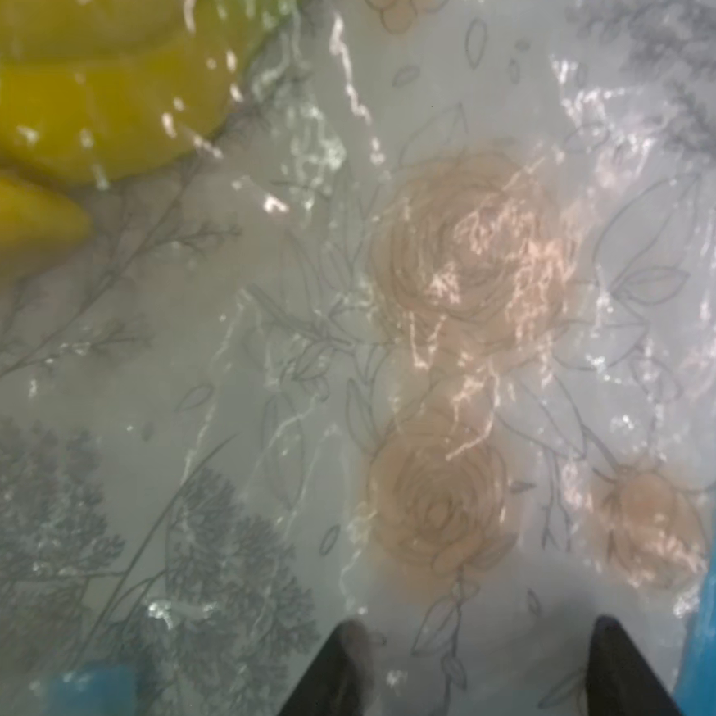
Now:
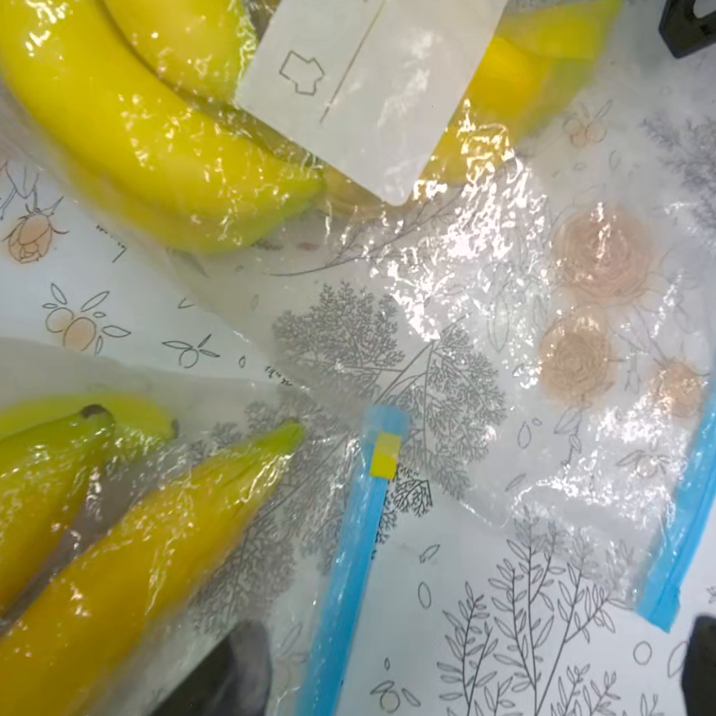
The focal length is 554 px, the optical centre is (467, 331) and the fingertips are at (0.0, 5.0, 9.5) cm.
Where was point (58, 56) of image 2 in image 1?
out of view
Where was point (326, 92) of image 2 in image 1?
out of view
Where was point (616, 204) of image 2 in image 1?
[489, 143]
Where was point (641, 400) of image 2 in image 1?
[577, 562]
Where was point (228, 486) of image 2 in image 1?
out of view
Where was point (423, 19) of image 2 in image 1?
out of view
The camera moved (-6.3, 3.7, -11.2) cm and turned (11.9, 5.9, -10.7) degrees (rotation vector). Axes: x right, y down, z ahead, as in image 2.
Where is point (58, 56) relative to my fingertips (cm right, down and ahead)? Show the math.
Match in image 1: out of view, so can't triangulate
Depth by eye ≈ 14.7 cm
Right of the camera ≈ -10.9 cm
Down from the camera ≈ -6.9 cm
Offset = (right, down, depth) − fingertips = (-10.9, -6.9, 14.7) − (0.0, 5.0, 9.5) = (-10.9, -11.9, 5.2) cm
Between the fingers? no
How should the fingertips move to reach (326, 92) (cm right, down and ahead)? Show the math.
Match in image 1: out of view, so can't triangulate
Depth by eye ≈ 15.6 cm
Right of the camera ≈ -4.0 cm
Down from the camera ≈ -6.3 cm
Offset = (right, down, depth) − fingertips = (-4.0, -6.3, 15.6) − (0.0, 5.0, 9.5) = (-4.0, -11.3, 6.1) cm
Between the fingers? no
